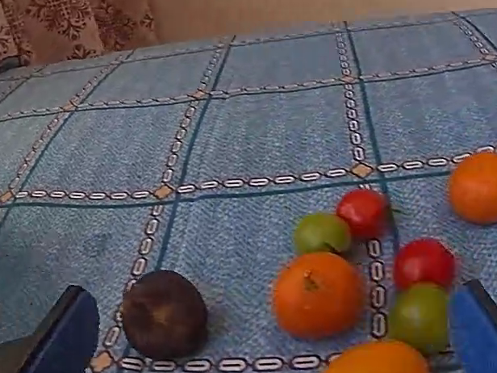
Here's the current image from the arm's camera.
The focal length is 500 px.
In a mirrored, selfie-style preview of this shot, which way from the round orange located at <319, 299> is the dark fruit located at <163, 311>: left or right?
Right.
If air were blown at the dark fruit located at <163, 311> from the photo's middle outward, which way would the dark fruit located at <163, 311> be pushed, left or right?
Left.
